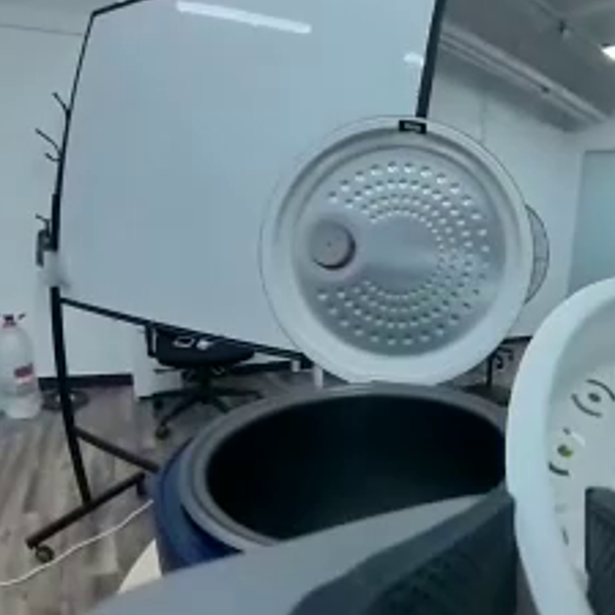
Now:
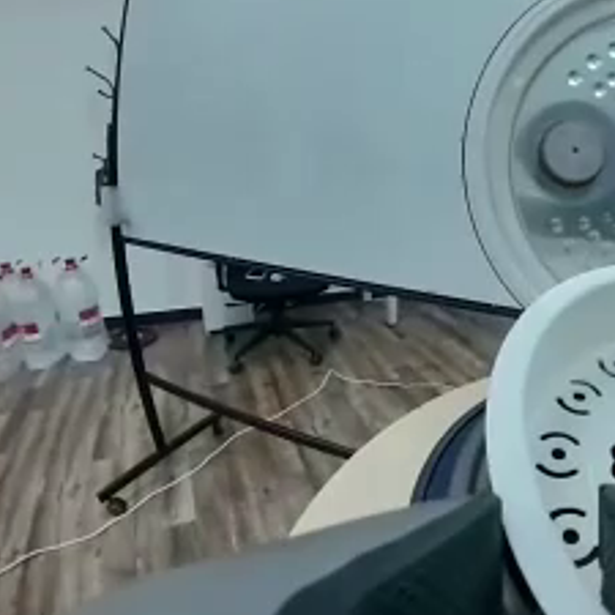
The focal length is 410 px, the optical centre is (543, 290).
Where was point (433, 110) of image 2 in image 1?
hidden
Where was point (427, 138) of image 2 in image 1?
hidden
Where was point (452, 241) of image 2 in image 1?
hidden
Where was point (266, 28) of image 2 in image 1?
[190, 126]
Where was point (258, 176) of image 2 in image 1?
[179, 252]
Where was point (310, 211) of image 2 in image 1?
[220, 284]
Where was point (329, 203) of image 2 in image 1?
[235, 277]
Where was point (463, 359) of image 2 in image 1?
hidden
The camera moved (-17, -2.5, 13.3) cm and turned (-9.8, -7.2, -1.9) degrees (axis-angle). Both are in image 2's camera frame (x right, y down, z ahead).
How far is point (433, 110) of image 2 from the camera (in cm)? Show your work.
In image 1: hidden, so can't triangulate
Depth: about 64.5 cm
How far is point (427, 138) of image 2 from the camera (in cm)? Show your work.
In image 1: hidden, so can't triangulate
Depth: about 65.9 cm
